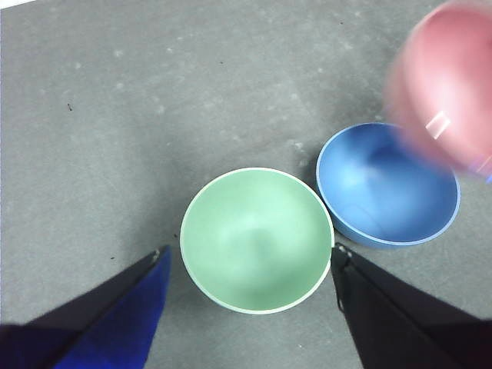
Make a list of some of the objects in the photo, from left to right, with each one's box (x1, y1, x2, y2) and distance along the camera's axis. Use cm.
1. green bowl: [181, 168, 334, 314]; 40.5 cm
2. blue bowl: [317, 123, 460, 248]; 43.1 cm
3. pink bowl: [385, 2, 492, 177]; 32.7 cm

